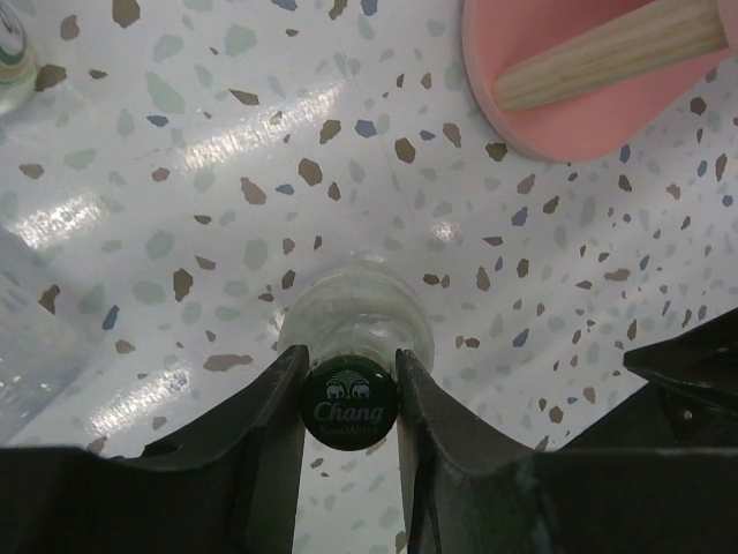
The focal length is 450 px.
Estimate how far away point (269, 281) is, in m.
0.305
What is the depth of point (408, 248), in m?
0.336
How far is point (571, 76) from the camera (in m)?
0.247
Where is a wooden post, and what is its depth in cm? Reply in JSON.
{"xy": [600, 52], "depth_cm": 22.5}
